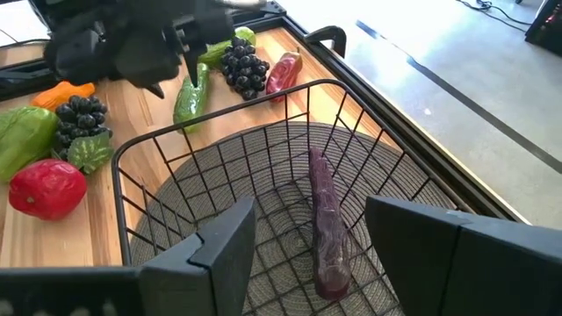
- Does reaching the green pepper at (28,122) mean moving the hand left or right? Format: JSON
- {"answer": "left"}
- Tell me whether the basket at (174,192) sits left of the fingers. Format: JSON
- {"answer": true}
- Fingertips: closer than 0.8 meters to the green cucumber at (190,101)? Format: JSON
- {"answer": true}
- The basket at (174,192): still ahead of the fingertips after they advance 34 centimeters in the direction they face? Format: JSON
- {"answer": false}
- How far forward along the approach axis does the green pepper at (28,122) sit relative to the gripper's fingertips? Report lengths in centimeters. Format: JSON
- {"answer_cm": 25.3}
